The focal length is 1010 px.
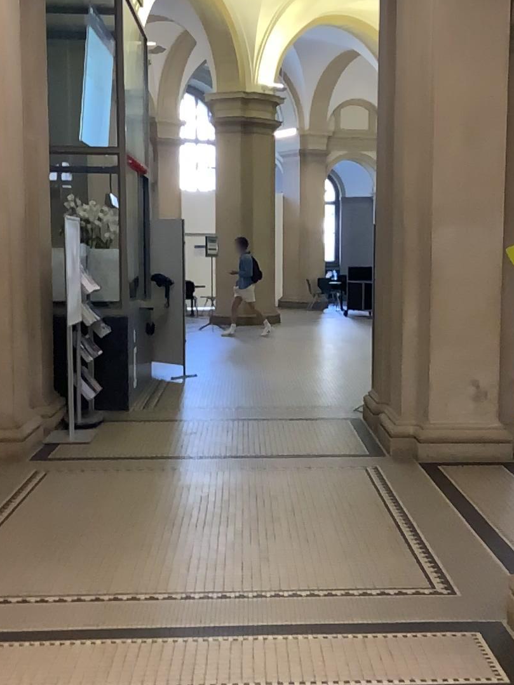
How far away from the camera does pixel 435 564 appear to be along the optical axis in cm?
483

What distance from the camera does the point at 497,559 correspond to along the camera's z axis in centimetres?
480

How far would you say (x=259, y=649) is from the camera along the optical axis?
3.91 meters

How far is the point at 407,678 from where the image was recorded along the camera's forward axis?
12.0ft

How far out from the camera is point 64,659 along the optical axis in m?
3.86

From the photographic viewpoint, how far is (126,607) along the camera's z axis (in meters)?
4.37
